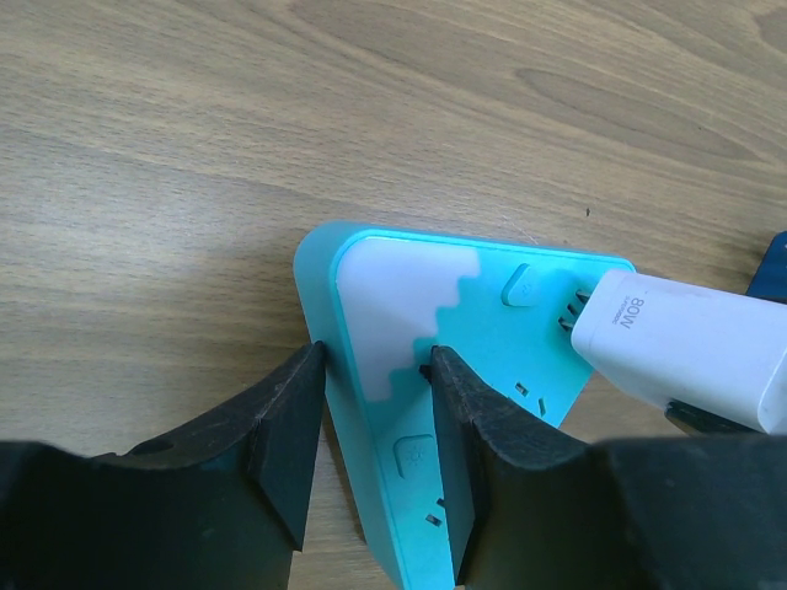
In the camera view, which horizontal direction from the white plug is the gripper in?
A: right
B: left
B
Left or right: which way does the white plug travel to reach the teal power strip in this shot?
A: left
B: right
A
